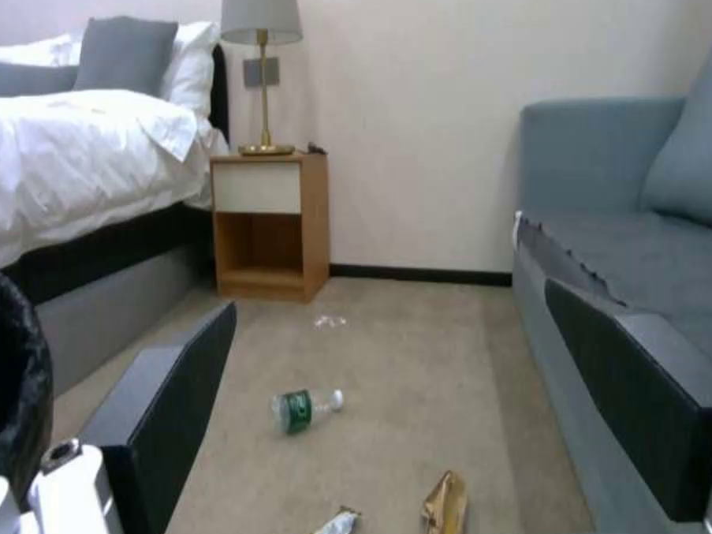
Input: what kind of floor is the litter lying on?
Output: beige carpet
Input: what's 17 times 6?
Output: 102
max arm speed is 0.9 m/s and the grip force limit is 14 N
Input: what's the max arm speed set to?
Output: 0.9 m/s
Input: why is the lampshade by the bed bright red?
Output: it isn't red, the lampshade is grey.
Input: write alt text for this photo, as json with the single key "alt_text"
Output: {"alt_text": "a bedroom with litter on the carpet between a bed and a blue-grey sofa, seen between two dark gripper fingers"}
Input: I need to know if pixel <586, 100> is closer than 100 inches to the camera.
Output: Yep
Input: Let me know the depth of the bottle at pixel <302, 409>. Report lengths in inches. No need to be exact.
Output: 34 inches
